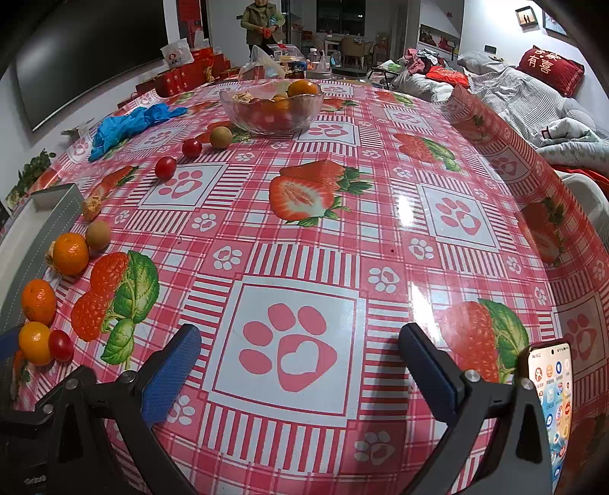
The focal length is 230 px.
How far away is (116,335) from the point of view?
0.355 ft

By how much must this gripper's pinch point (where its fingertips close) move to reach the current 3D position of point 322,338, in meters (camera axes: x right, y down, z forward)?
(0.011, 0.002, -0.017)

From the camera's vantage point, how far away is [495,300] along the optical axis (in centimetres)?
11.8

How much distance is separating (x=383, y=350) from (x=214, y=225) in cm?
13.5

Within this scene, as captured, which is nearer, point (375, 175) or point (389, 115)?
point (375, 175)

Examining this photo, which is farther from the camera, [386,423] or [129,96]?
[129,96]

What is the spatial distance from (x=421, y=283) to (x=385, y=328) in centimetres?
4.0

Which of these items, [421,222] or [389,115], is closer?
[421,222]

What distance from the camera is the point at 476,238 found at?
151mm

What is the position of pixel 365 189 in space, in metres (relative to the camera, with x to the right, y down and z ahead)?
(0.055, -0.058, 0.181)

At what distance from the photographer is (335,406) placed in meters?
0.09

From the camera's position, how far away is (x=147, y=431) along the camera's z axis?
0.04m

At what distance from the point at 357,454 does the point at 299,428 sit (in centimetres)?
3.0

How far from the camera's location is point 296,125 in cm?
23.1

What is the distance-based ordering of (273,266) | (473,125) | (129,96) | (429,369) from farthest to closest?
1. (129,96)
2. (473,125)
3. (273,266)
4. (429,369)

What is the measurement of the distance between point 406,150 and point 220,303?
0.25 metres

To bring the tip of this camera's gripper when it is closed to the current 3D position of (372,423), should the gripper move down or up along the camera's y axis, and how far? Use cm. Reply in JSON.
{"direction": "down", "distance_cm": 3.9}

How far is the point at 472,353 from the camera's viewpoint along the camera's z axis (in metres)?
0.10

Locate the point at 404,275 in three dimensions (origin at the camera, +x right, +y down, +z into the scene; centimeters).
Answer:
(6.5, 0.9, 13.3)

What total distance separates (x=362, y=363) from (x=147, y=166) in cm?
29.4

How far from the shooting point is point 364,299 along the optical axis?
0.12 metres

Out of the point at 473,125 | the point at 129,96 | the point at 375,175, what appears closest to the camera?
the point at 375,175

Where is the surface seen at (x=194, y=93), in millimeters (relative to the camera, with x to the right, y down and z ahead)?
(-258, -413, 429)

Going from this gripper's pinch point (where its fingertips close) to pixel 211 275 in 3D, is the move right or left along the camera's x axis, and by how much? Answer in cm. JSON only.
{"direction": "left", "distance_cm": 5.3}

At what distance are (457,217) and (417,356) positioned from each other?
14.0 cm

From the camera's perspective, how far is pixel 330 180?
187 millimetres

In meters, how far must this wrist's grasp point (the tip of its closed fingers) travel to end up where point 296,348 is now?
0.02
